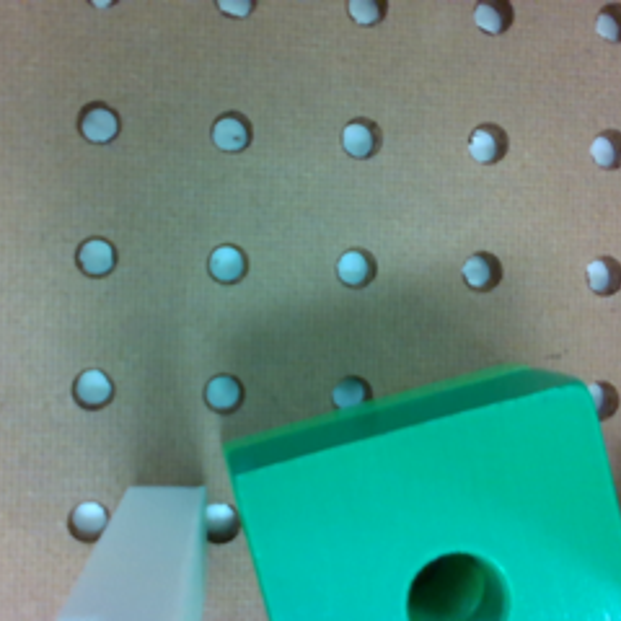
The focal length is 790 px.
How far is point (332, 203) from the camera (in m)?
0.156
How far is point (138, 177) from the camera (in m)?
0.152
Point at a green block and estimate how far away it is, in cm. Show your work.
Pixel: (438, 516)
Edge pixels: (254, 563), (613, 484)
Size in pixels = sqrt((613 - 254)^2 + (563 - 484)^2) = 368 px
Physical size: about 5.9 cm
Depth = focal length * physical size / size in pixels = 790 * 5.9 / 368 = 12.7 cm
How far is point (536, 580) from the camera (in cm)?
13.0
